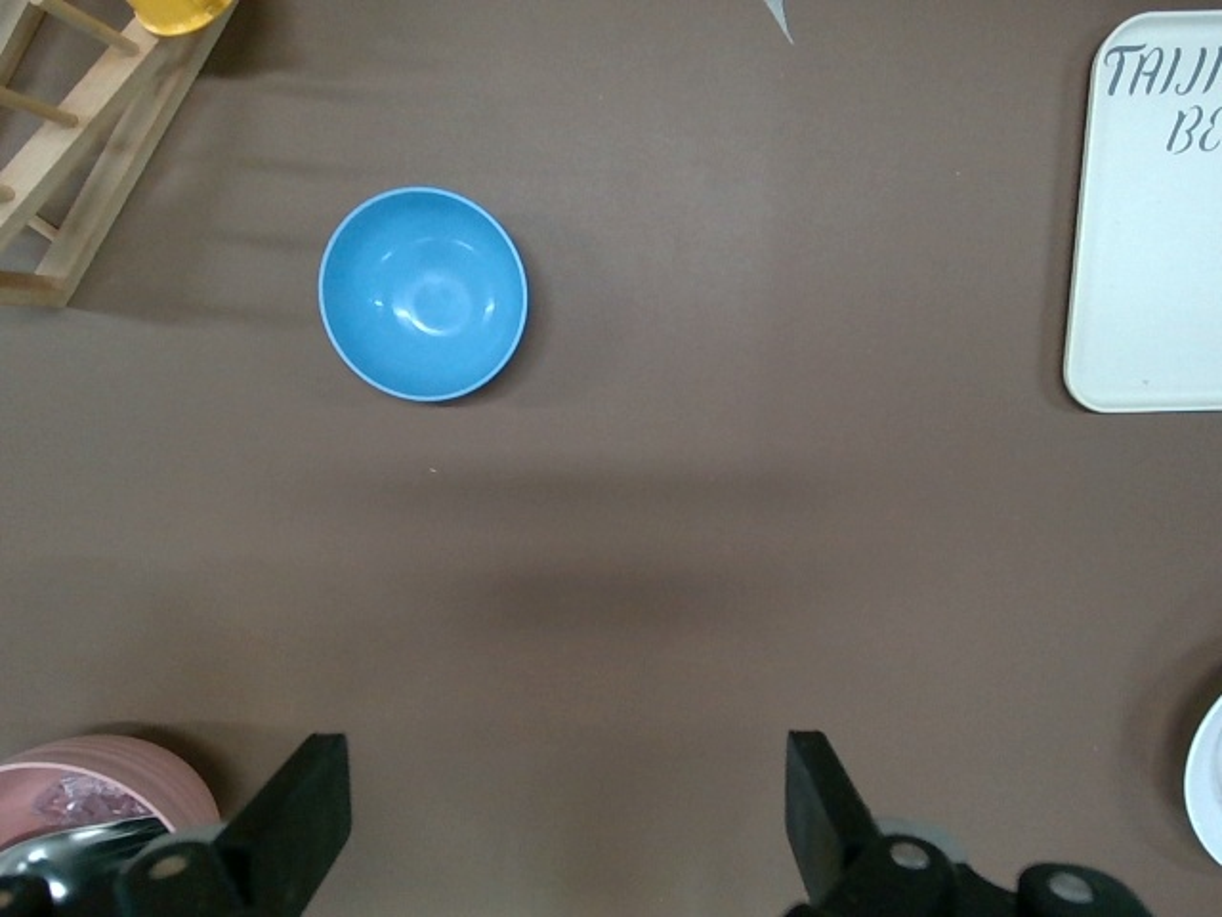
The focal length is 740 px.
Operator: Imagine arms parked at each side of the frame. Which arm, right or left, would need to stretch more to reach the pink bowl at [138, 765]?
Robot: Right
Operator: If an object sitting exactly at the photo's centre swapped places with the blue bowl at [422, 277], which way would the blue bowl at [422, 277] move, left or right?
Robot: Right
